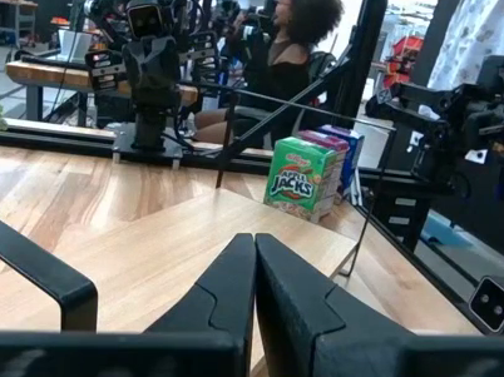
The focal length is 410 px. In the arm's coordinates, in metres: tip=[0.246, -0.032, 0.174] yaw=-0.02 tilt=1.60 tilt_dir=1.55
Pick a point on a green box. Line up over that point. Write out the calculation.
Green box: pixel (300, 172)
Where the gripper would land: below the image
Error right in the image ~ 0.110 m
Error up in the image ~ 0.422 m
Image right, in the arm's axes = (cos(yaw), sin(yaw)) = (cos(-0.02), sin(-0.02)) = (1.000, -0.020)
Image up, in the arm's axes = (-sin(yaw), cos(yaw)) = (0.020, 1.000)
Move = error right * image right + error up * image up = 0.110 * (1.000, -0.020) + 0.422 * (0.020, 1.000) = (0.118, 0.420) m
New position = tip + move = (0.246, -0.032) + (0.118, 0.420) = (0.364, 0.388) m
Distance to move = sqrt(0.118**2 + 0.420**2) = 0.436 m
Already lined up (within 0.02 m)? 0.436 >= 0.02, so no
